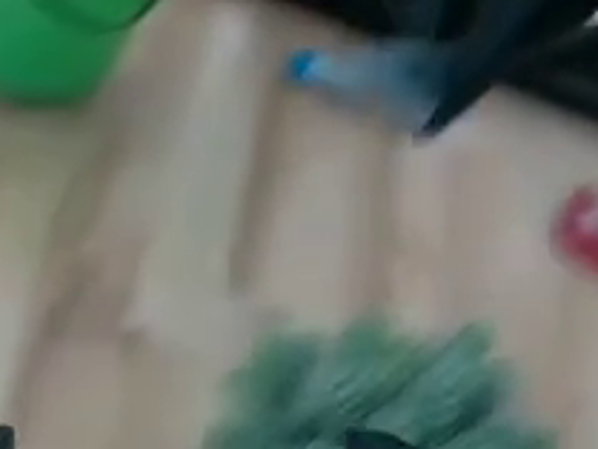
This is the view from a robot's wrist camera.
> what is distance of the surface at (227, 98) to the camera
In millimetres, please. Just the number.
627
> How far are the surface at (227, 98) and the surface at (90, 124) from each other in millimetres? Just the number.
104
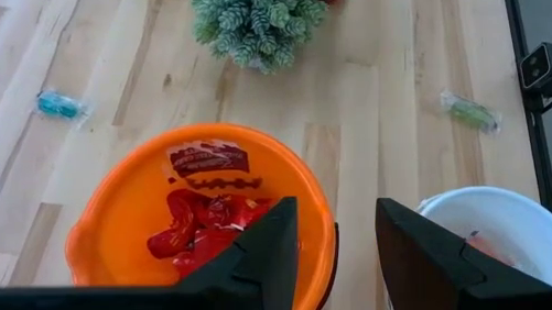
> what is distance of the surface at (311, 189) to the camera
In millimetres, please. Just the number.
249
> How far are the surface at (314, 241) and the surface at (311, 189) from each other in millimetres? Just the number.
36
